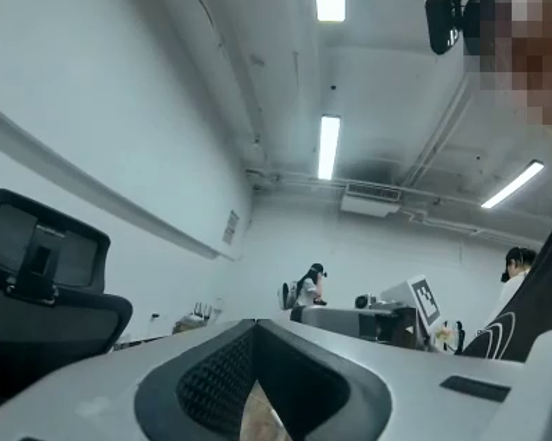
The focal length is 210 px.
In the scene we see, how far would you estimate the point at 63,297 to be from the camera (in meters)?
0.272

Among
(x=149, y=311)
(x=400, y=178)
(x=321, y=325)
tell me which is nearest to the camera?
(x=321, y=325)

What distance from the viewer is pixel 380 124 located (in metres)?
2.477

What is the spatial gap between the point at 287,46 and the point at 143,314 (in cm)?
313.3

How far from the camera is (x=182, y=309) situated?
2546 mm

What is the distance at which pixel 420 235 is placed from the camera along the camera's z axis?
356.5 centimetres

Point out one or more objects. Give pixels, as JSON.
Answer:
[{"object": "chair", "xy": [11, 300]}]

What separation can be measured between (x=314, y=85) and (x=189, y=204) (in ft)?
6.313

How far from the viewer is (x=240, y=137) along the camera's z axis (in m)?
2.900

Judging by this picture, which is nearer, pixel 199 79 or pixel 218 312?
pixel 199 79

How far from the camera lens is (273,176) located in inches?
140.27

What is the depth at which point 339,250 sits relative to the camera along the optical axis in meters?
3.694

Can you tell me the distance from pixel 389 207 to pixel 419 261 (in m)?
1.196

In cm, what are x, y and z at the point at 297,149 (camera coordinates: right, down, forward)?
(34.4, -110.1, 315.4)

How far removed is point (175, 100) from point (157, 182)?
828mm

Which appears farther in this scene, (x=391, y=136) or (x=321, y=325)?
(x=391, y=136)

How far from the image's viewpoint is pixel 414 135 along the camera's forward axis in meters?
2.480

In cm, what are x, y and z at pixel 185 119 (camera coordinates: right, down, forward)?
(-91.6, -104.6, 190.4)
